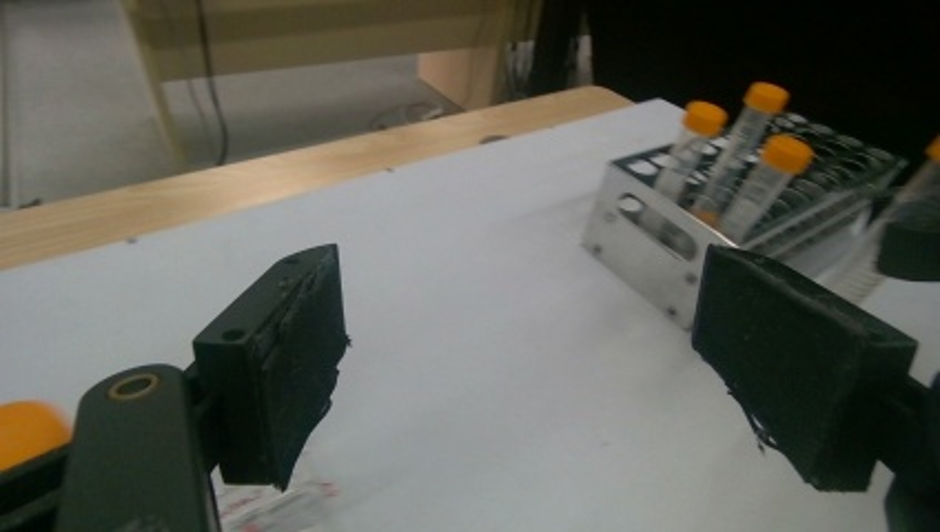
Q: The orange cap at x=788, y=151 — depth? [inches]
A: 9.6 in
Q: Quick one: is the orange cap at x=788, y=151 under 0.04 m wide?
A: Yep
